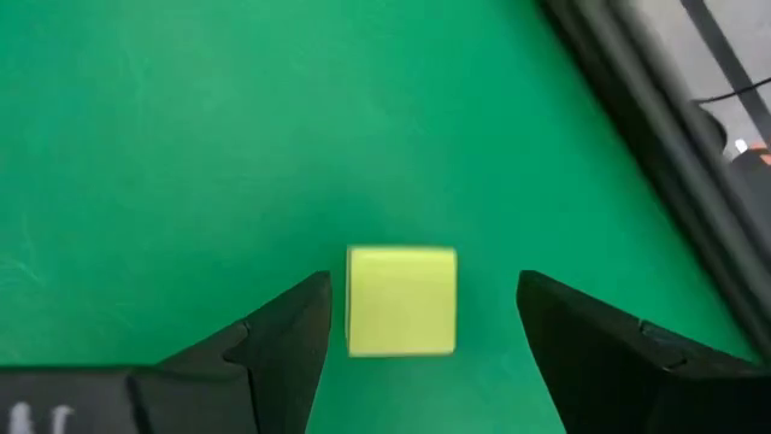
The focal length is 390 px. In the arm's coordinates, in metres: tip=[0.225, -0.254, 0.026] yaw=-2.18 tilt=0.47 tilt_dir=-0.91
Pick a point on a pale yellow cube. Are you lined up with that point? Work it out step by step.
Pale yellow cube: pixel (401, 300)
Spot straight below the gripper: (426, 286)
Error right in the picture ≈ -0.007 m
Error up in the picture ≈ -0.004 m
Picture right, in the arm's axes = (cos(yaw), sin(yaw)) = (cos(-2.18), sin(-2.18)) = (-0.572, -0.820)
Picture up, in the arm's axes = (-sin(yaw), cos(yaw)) = (0.820, -0.572)
Move = error right · picture right + error up · picture up = -0.007 · (-0.572, -0.820) + (-0.004) · (0.820, -0.572) = (0.001, 0.008) m
Goal = tip + move = (0.225, -0.254) + (0.001, 0.008) = (0.226, -0.246) m
Length of the move = √(0.001² + 0.008²) = 0.008 m
Lined up (within 0.02 m)? 0.008 < 0.02, so yes
